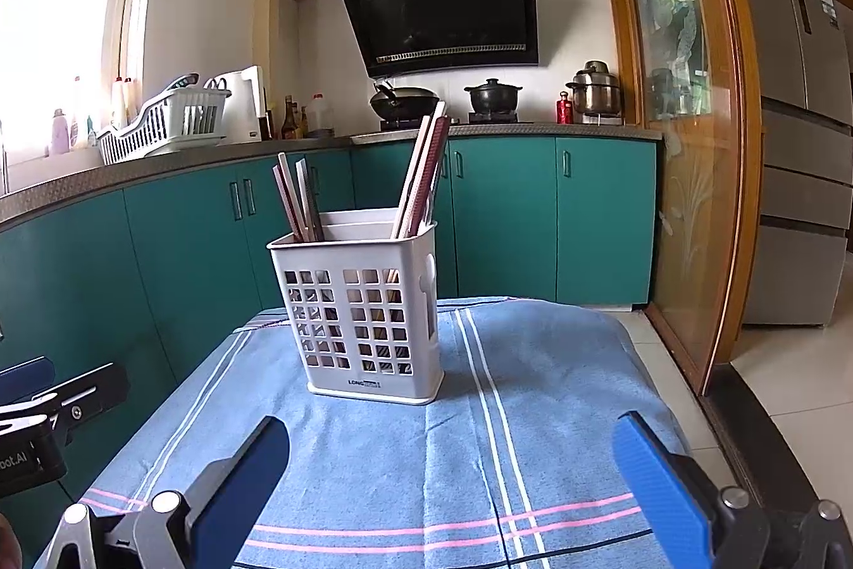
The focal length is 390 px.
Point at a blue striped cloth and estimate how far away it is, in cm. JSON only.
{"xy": [460, 554], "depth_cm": 20.5}
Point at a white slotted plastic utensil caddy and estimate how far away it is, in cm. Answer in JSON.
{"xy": [358, 294], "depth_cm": 31.8}
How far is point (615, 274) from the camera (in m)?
1.543
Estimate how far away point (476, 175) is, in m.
1.472
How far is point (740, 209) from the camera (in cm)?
78.8
